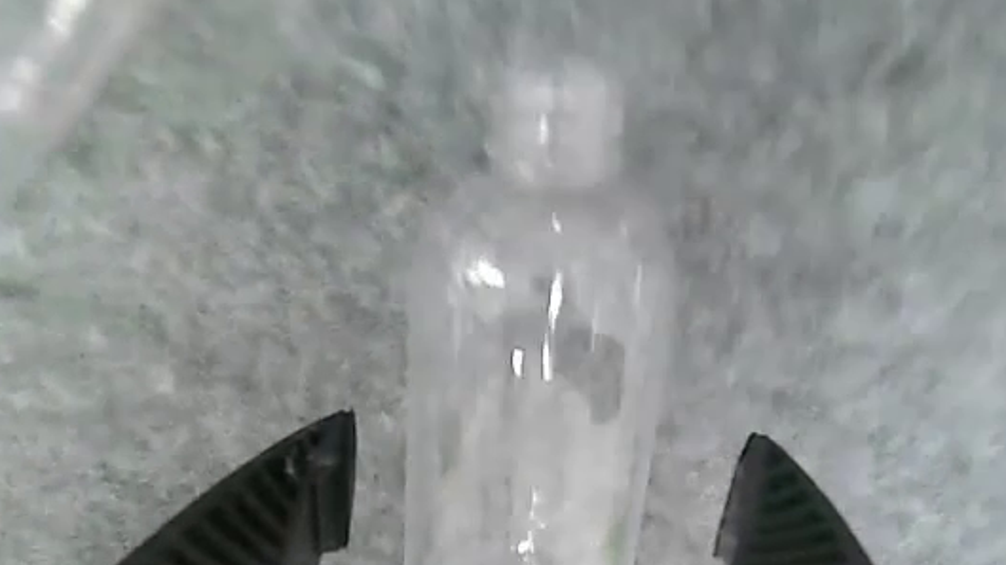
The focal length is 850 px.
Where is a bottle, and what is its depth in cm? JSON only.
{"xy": [540, 289], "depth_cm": 15.1}
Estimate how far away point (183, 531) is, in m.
0.10
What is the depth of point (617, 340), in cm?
15.6
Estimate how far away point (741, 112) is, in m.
0.14
